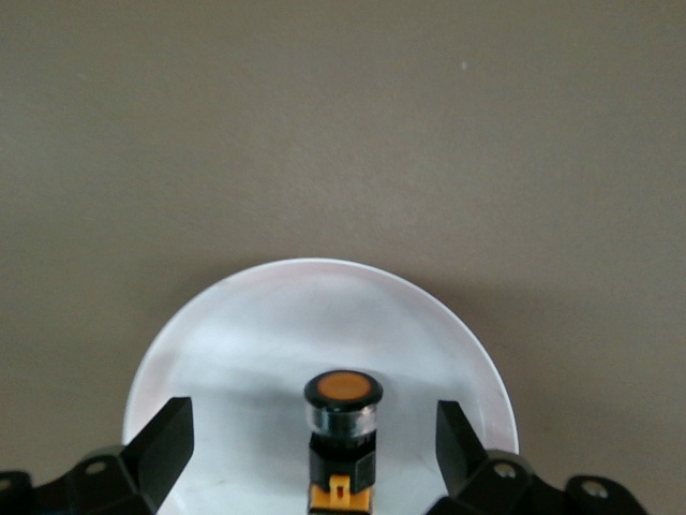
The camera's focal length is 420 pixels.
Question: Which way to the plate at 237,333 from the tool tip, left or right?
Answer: left

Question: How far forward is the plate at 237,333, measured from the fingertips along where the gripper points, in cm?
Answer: 4.3 cm

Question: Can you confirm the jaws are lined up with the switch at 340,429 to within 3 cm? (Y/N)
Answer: Y

